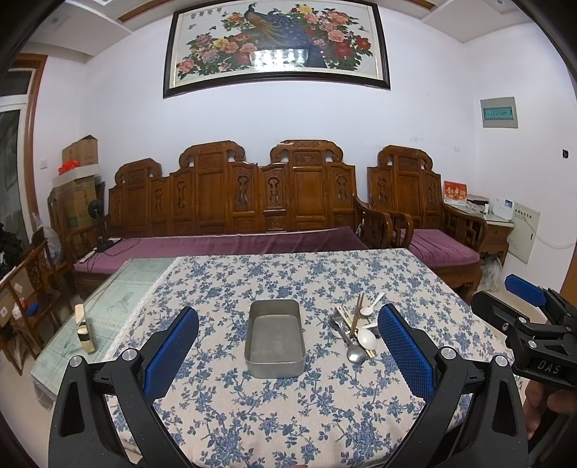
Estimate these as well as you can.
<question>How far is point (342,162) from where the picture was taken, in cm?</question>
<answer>I'd say 153.0cm.</answer>
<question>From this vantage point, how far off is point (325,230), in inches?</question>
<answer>About 60.3in.</answer>
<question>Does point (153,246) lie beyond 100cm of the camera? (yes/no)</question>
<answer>yes</answer>
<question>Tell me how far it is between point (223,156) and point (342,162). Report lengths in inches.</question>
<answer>roughly 34.6in</answer>
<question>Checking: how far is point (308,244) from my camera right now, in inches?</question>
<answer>Around 51.6in.</answer>
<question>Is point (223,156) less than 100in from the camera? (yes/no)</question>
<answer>yes</answer>
